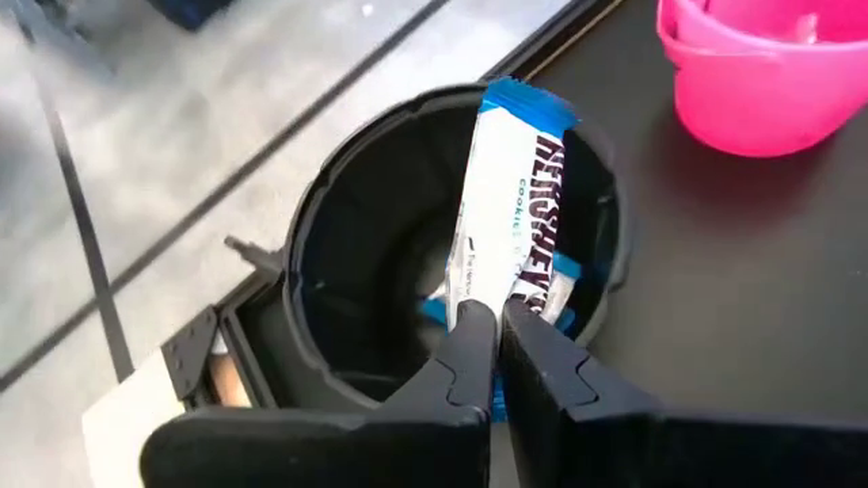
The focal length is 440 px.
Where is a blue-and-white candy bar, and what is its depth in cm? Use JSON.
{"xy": [513, 176], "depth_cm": 11.1}
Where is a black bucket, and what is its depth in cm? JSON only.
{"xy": [339, 271], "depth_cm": 27.5}
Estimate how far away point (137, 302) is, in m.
1.674
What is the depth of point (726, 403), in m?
0.263
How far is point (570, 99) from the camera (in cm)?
38.2
